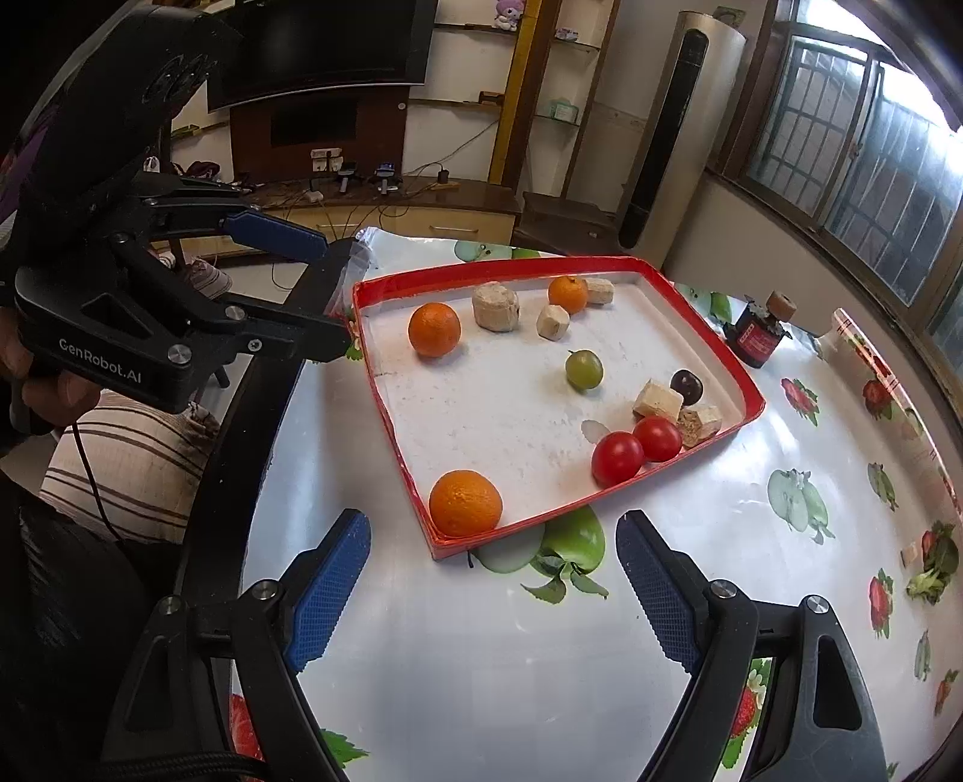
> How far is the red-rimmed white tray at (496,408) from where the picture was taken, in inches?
9.4 in
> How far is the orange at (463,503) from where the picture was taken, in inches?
6.5 in
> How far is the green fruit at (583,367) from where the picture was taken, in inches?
9.8 in
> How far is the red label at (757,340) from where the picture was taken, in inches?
12.9 in
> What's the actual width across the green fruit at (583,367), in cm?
2.6 cm
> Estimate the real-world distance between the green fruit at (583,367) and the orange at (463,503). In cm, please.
13.4 cm
